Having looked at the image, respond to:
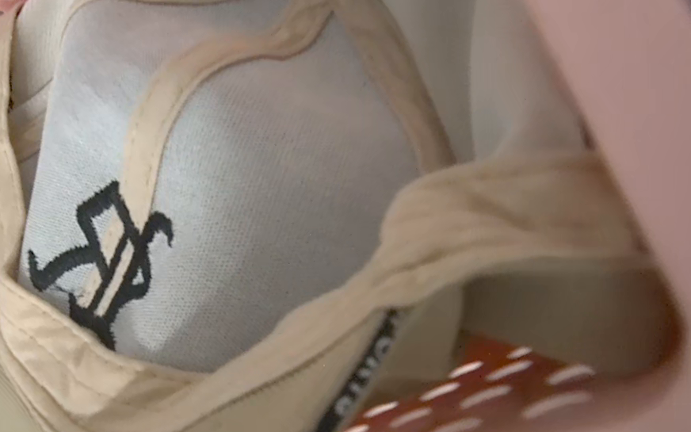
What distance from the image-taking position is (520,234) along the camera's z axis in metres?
0.08

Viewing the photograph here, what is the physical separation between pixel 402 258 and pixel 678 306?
2.8 centimetres

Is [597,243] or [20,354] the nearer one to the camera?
[597,243]

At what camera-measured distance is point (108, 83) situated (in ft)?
0.46

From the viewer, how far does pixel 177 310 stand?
12.3 centimetres

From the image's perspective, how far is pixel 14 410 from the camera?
129 mm

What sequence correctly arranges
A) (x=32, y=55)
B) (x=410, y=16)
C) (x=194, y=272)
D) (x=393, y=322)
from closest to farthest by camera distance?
(x=393, y=322) < (x=194, y=272) < (x=410, y=16) < (x=32, y=55)

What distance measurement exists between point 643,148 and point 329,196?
2.57 inches

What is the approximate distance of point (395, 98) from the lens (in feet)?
0.47

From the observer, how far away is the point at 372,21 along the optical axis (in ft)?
0.50

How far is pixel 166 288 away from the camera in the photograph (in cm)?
12.5

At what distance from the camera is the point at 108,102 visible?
0.14 meters

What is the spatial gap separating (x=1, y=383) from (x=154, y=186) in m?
0.07

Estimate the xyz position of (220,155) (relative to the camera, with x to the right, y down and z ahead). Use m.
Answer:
(-0.029, -0.013, 0.124)

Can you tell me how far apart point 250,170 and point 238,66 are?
0.086ft

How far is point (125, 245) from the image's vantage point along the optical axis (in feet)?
0.44

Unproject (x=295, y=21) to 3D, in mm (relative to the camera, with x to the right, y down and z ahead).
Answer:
(-15, -47, 149)

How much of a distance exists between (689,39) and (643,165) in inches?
0.45

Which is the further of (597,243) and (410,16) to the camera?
(410,16)

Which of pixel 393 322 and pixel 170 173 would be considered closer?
pixel 393 322

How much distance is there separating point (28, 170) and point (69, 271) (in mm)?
46

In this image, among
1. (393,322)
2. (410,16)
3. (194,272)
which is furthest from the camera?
(410,16)

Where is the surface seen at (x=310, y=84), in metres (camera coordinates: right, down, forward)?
(-0.010, -0.029, 0.137)
